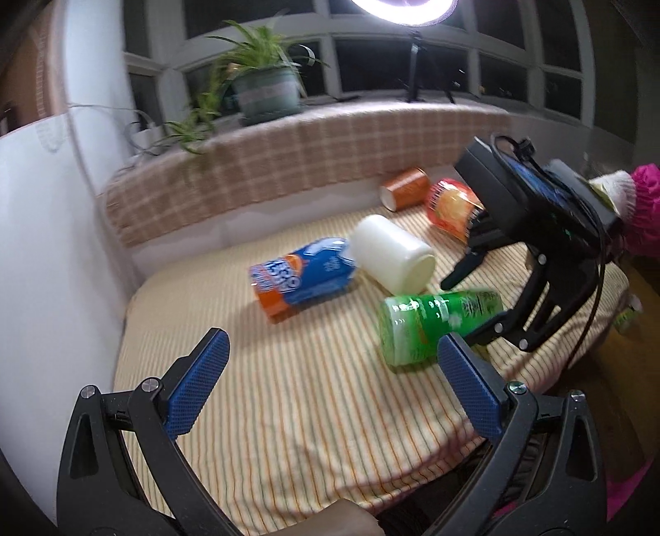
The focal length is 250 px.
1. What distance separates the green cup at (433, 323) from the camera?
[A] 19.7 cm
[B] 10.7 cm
[A] 19.7 cm
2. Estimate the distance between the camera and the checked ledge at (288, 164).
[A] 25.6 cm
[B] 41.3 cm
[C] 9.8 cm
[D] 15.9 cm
[B] 41.3 cm
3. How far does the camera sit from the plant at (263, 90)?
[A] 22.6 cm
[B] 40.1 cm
[B] 40.1 cm
